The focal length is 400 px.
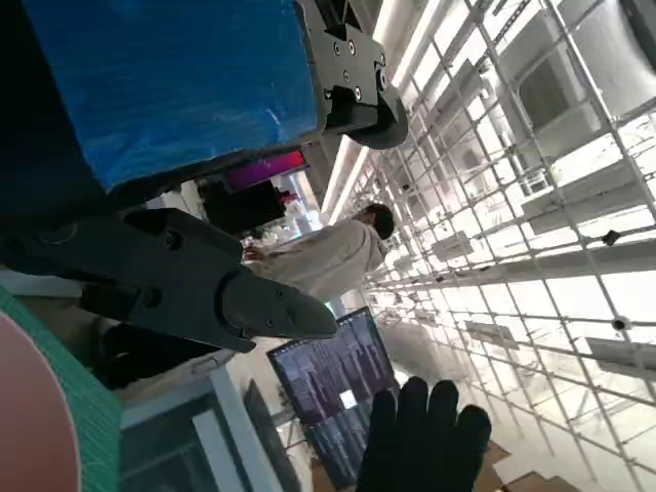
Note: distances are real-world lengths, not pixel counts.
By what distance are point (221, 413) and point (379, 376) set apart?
48.3cm

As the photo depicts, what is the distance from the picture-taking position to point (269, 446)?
1.202 metres

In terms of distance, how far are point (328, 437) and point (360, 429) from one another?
105 millimetres

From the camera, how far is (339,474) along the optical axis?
1.307 meters

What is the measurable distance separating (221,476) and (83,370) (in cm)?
73.4

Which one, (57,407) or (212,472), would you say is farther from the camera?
(212,472)

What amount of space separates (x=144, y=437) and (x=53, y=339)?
0.788 metres

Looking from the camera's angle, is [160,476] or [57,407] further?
[160,476]

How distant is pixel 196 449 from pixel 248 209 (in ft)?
3.507

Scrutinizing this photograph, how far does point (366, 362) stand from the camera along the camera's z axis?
49.25 inches

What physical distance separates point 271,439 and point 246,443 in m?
0.166

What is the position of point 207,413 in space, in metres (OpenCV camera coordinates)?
(-0.330, 0.457, 1.108)

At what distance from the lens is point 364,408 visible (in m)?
1.272

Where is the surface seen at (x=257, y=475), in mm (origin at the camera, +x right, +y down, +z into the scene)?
(-188, 617, 1087)

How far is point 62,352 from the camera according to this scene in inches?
19.04

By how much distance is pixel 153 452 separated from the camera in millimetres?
1153

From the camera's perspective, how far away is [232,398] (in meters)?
1.102

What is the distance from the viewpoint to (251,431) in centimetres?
110.2

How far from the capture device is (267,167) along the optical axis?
173.0cm

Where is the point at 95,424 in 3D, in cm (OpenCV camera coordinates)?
(-28.8, 22.0, 49.7)
